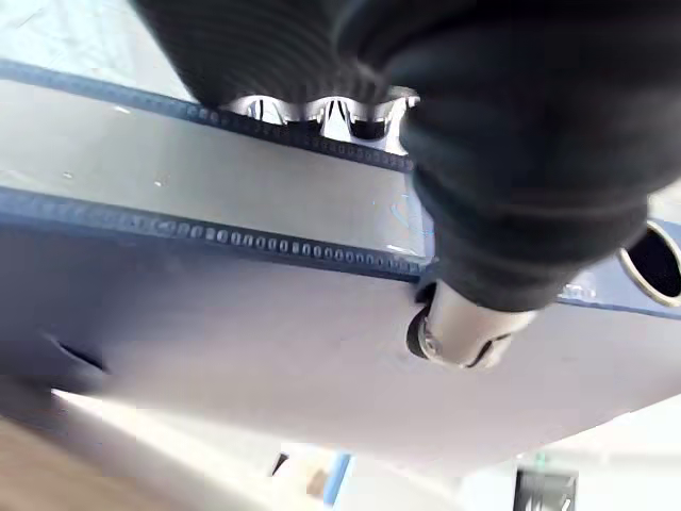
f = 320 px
Can you estimate how far the spot at [137, 301] is from the spot at [51, 234]?
(A) 3.4 cm
(B) 7.0 cm

A

Kindly provide the distance between the spot at [273, 198] and the spot at [132, 353].
(A) 11.2 cm
(B) 22.0 cm

A

Roughly how much farther back than the spot at [273, 198] is the spot at [528, 346]?
(A) 2.6 cm
(B) 5.4 cm

B

Who's closer to the camera, the spot at [51, 234] or the spot at [116, 327]?
(A) the spot at [51, 234]
(B) the spot at [116, 327]

A

